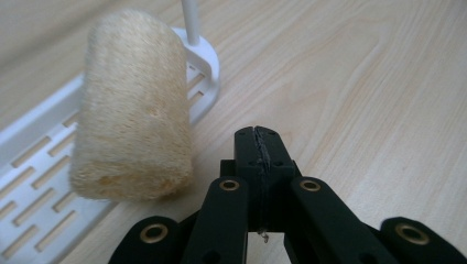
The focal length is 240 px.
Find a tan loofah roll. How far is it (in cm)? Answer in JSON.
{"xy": [132, 110], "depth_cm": 9.4}
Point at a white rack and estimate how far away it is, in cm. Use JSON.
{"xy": [33, 160], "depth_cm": 13.0}
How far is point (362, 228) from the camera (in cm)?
5.4
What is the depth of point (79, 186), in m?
0.094
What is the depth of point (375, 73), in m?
0.172
